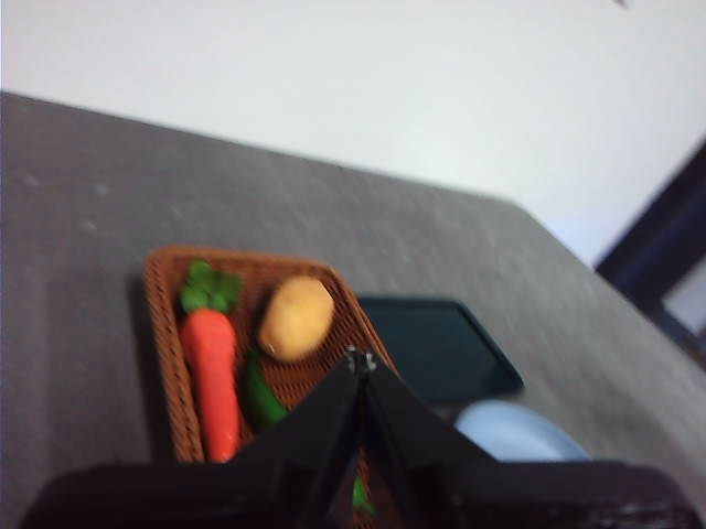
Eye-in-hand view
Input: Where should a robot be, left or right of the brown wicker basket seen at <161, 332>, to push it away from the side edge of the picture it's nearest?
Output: left
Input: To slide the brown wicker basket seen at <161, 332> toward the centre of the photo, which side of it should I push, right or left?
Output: left
